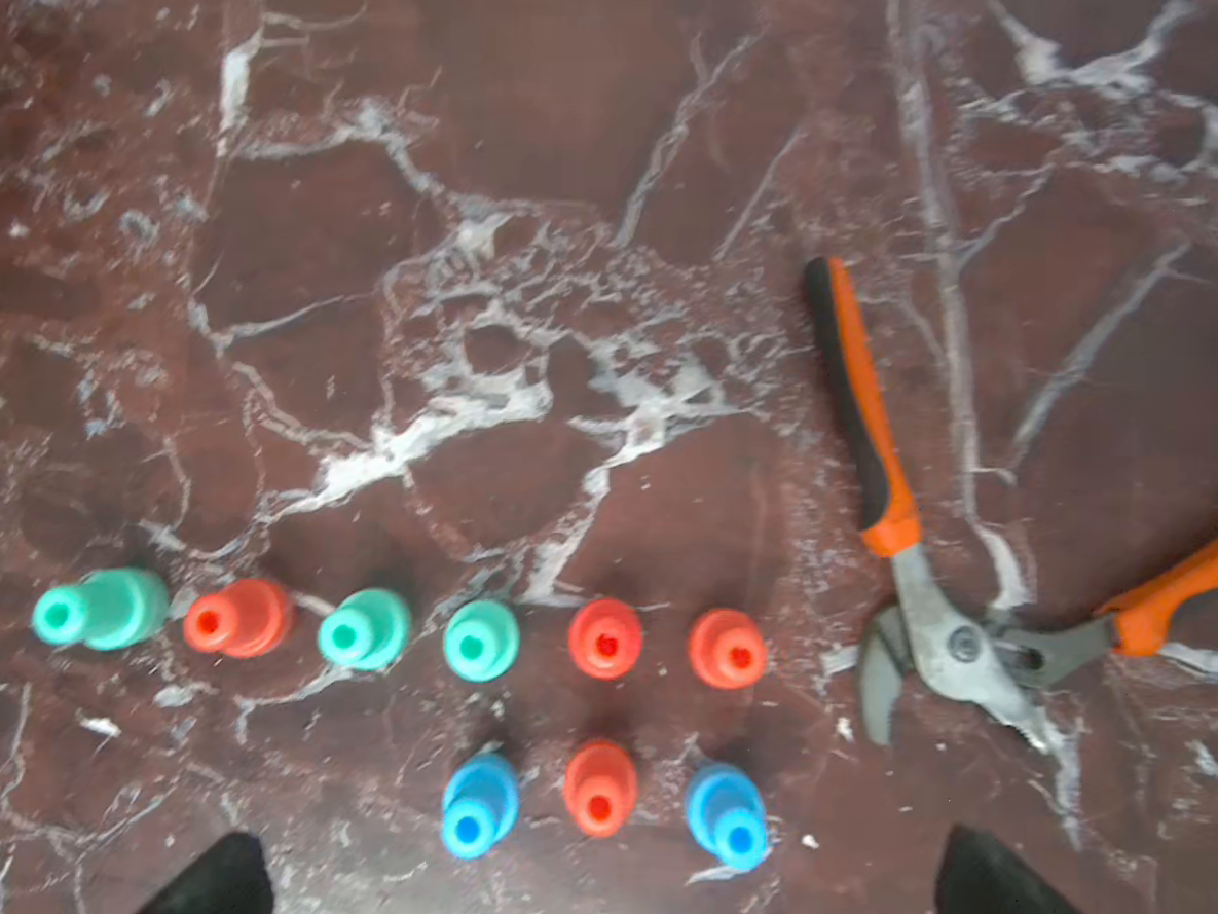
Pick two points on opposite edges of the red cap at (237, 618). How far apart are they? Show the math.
True span ≈ 2.5 cm
Edge pixels: (237, 581), (237, 657)
Apparent span = 657 − 581 = 76 px
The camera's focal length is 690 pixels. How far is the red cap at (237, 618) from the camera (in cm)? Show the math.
Depth = focal length × true span ÷ apparent span = 690 × 2.5 ÷ 76 = 22.7 cm
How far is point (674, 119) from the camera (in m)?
0.294
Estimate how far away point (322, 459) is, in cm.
27.2
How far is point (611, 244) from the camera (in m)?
0.286
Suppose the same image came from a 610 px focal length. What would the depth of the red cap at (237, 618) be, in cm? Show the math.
Depth = focal length × true span ÷ apparent span = 610 × 2.5 ÷ 76 = 20.1 cm
